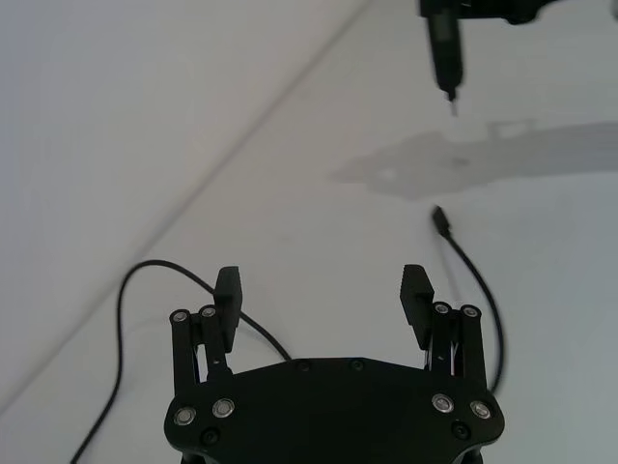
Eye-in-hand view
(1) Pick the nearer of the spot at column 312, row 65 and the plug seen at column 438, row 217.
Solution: The plug seen at column 438, row 217.
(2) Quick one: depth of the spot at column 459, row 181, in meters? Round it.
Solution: ~0.37 m.
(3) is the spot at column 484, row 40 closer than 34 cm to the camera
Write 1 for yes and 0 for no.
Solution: 0
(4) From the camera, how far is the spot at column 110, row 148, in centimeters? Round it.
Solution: ~41 cm.
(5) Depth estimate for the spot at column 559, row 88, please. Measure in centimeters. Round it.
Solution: ~44 cm.
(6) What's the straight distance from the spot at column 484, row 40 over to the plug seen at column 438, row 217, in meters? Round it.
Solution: ~0.39 m.
